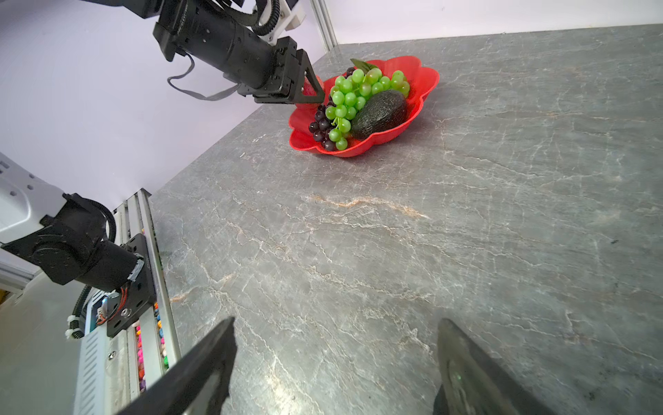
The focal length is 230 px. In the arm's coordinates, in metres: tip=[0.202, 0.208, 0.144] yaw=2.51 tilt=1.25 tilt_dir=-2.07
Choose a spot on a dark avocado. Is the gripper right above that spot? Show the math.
Dark avocado: at (383, 114)
Spot straight below the gripper: (393, 382)
Error right in the image ≈ 0.048 m, after correcting for the viewing angle (in raw pixels, the point is left of the landing spot)
Error up in the image ≈ 0.278 m
Image right, in the arm's axes = (cos(yaw), sin(yaw)) = (cos(2.51), sin(2.51)) = (-0.807, 0.590)
Image up, in the arm's axes = (-sin(yaw), cos(yaw)) = (-0.590, -0.807)
Move = error right × image right + error up × image up = 0.048 × (-0.807, 0.590) + 0.278 × (-0.590, -0.807) = (-0.203, -0.196) m
Target = tip + move = (0.202, 0.208) + (-0.203, -0.196) = (-0.001, 0.012) m
Length of the move = √((-0.203)² + (-0.196)²) = 0.282 m
Lined up (within 0.02 m)? 0.282 ≥ 0.02, so no
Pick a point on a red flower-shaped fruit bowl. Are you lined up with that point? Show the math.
Red flower-shaped fruit bowl: at (422, 76)
Spot straight below the gripper: (393, 382)
Error right in the image ≈ 0.121 m
Error up in the image ≈ 0.358 m
Image right, in the arm's axes = (cos(yaw), sin(yaw)) = (cos(2.51), sin(2.51)) = (-0.807, 0.590)
Image up, in the arm's axes = (-sin(yaw), cos(yaw)) = (-0.590, -0.807)
Move = error right × image right + error up × image up = 0.121 × (-0.807, 0.590) + 0.358 × (-0.590, -0.807) = (-0.309, -0.218) m
Target = tip + move = (0.202, 0.208) + (-0.309, -0.218) = (-0.107, -0.010) m
Length of the move = √((-0.309)² + (-0.218)²) = 0.378 m
Lined up (within 0.02 m)? 0.378 ≥ 0.02, so no
